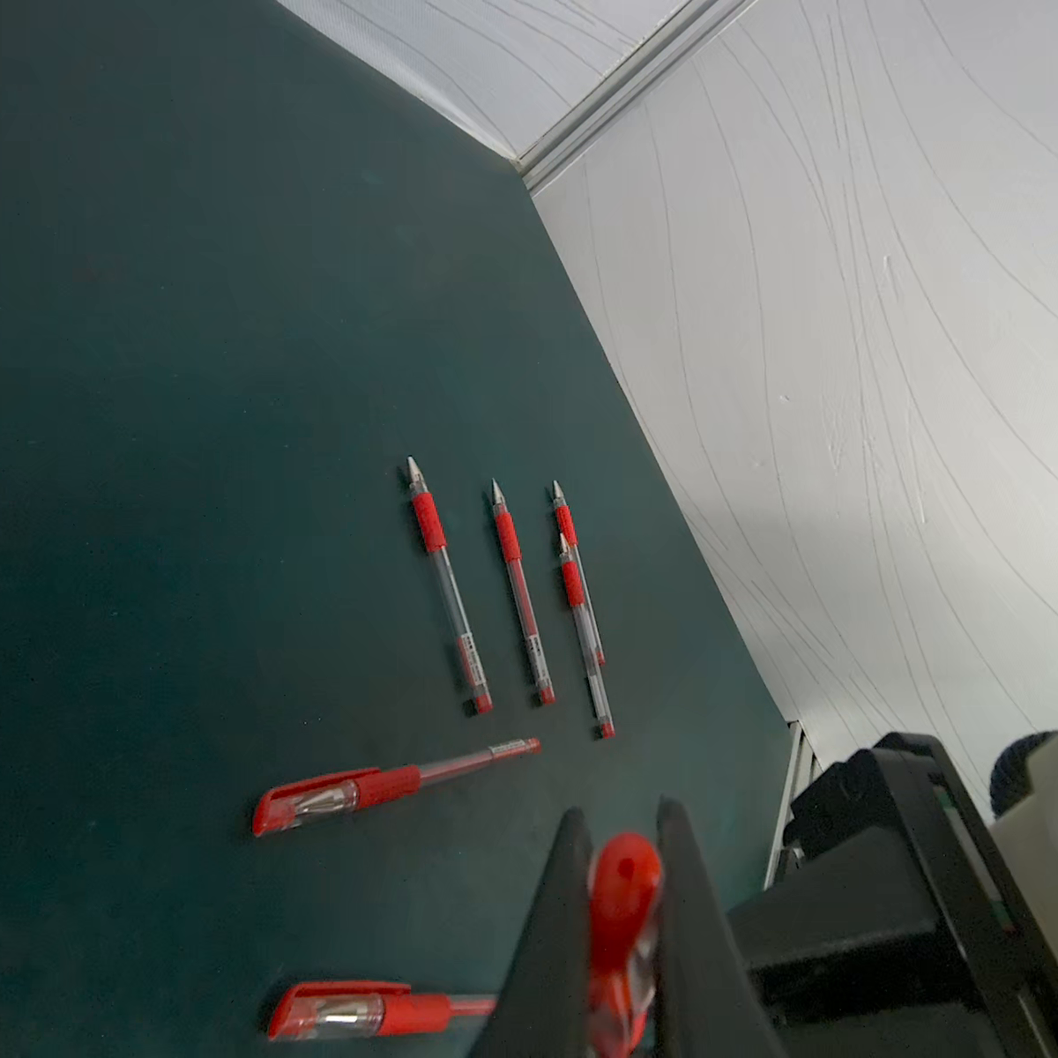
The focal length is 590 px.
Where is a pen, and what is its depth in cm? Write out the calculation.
Location: (420, 487)
Opposite edges: (409, 457), (487, 711)
Size in pixels = sqrt((487 - 409)^2 + (711 - 457)^2) = 266 px
Real size: about 13.4 cm
Distance from the camera = focal length * real size / size in pixels = 590 * 13.4 / 266 = 29.7 cm
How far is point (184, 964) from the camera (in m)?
0.17
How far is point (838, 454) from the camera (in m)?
0.66
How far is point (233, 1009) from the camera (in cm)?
17.2
